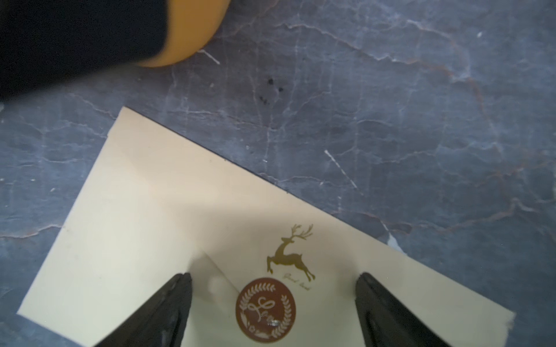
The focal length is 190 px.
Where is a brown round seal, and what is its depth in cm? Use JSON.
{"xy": [265, 305], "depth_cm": 9.8}
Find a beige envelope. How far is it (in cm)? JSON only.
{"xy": [170, 211], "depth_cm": 10.0}
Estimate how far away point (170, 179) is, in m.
0.10
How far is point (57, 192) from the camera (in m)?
0.10
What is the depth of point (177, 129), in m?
0.10
